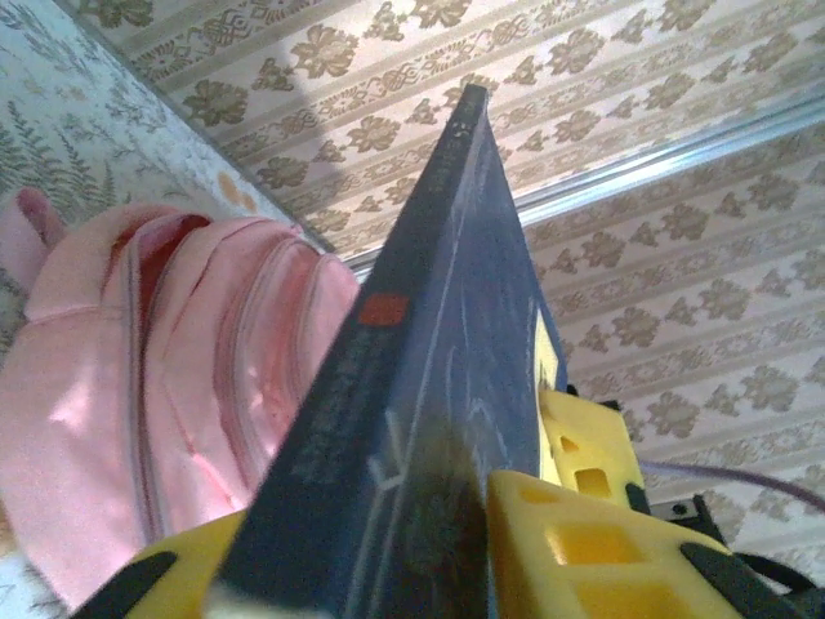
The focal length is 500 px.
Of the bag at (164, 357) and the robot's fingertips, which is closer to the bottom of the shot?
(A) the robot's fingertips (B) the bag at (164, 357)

A

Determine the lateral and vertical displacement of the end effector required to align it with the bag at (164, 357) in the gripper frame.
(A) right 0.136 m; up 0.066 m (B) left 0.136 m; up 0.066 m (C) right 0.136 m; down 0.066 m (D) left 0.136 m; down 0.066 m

D

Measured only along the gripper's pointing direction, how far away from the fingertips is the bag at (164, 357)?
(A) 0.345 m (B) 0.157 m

B

